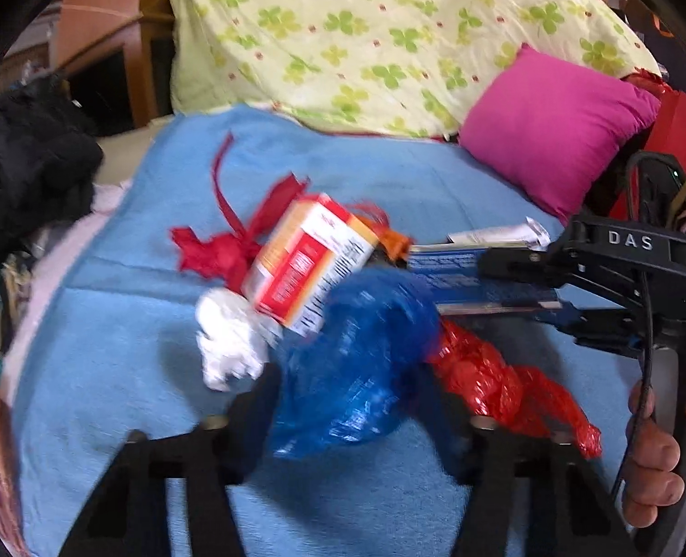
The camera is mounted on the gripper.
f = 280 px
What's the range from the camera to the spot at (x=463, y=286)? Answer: I'd estimate 145 millimeters.
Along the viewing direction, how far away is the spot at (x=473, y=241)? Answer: Depth: 241 millimeters.
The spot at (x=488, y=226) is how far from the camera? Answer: The camera is 308 millimeters from the spot at (x=488, y=226).
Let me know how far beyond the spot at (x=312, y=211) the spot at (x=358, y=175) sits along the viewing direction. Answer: Looks like 233 millimeters.
